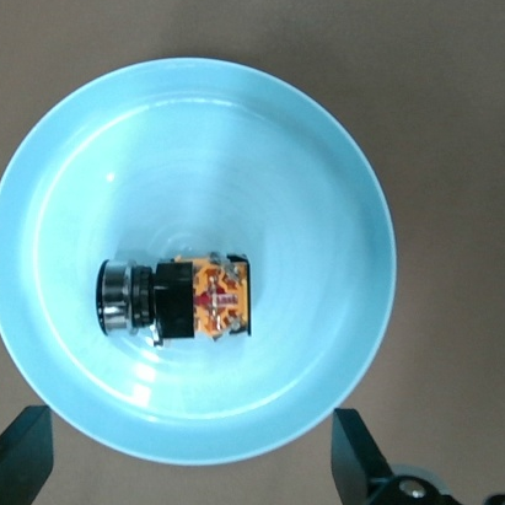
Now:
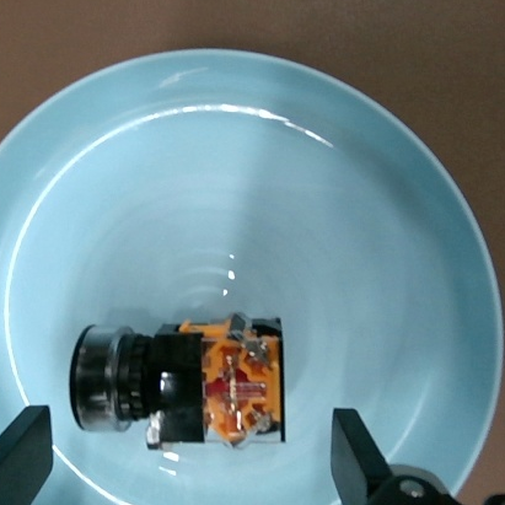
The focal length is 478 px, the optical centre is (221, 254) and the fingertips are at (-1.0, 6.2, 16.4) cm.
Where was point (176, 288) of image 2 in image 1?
[168, 232]
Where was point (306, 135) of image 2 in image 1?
[265, 122]
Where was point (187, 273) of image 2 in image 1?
[176, 221]
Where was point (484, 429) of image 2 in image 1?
[382, 330]
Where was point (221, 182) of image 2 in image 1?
[202, 155]
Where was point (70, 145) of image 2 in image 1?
[87, 127]
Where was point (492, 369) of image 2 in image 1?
[388, 290]
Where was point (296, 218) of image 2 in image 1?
[257, 180]
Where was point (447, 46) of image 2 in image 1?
[363, 61]
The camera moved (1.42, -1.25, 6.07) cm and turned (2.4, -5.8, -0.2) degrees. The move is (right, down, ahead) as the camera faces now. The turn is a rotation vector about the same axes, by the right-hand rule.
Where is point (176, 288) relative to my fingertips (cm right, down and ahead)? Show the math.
Match in image 1: (168, 232)
Lens distortion: small
Corrected for the turn = (168, 232) rotated by (-2.4, 5.8, 0.2) degrees = (217, 252)
Disparity in x = 217 - 176 = 41 px
Pixels from centre = 217 - 221 = -4 px
Depth = (focal length × move right - pixels from centre × move ahead) / disparity = (478 × 1.42 - (-4) × 6.07) / 41 = (678.76 - (-24.28)) / 41 = 703.04 / 41 = 17.1 cm
Right of the camera = (x - centre x) × depth / focal length = (176 - 221) × 17.1 / 478 = -1.6 cm
Down from the camera = (y - centre y) × depth / focal length = (288 - 254) × 17.1 / 478 = 1.2 cm
Offset = (right, down, depth) - fingertips = (-1.6, 1.2, 17.1) - (-1.0, 6.2, 16.4) = (-0.6, -5.0, 0.7) cm
If I closed now, would that point be between the fingertips? no
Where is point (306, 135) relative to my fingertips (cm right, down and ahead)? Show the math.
Match in image 1: (265, 122)
Lens distortion: small
Corrected for the turn = (265, 122) rotated by (-2.4, 5.8, 0.2) degrees = (314, 142)
Disparity in x = 314 - 306 = 8 px, too small to triangulate
Estimated depth ≈ 15.4 cm
Right of the camera = (x - centre x) × depth / focal length = (306 - 221) × 15.4 / 478 = 2.7 cm
Down from the camera = (y - centre y) × depth / focal length = (135 - 254) × 15.4 / 478 = -3.8 cm
Offset = (right, down, depth) - fingertips = (2.7, -3.8, 15.4) - (-1.0, 6.2, 16.4) = (3.7, -10.0, -1.0) cm
If I closed now, would that point be between the fingertips? no
